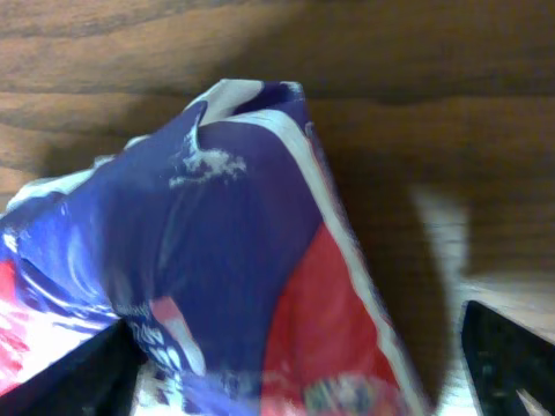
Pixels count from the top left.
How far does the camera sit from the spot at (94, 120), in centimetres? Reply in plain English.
The spot at (94, 120) sits 13.2 cm from the camera.
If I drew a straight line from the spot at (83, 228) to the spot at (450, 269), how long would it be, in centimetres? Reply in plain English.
Measured point to point, the spot at (83, 228) and the spot at (450, 269) are 9.5 cm apart.
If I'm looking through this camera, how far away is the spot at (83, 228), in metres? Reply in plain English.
The z-distance from the camera to the spot at (83, 228) is 0.078 m.
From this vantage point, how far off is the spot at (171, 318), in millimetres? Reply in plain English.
From the lens, the spot at (171, 318) is about 72 mm away.
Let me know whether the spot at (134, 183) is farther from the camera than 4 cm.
Yes.
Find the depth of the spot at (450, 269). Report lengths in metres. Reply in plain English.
Measured from the camera, the spot at (450, 269) is 0.106 m away.
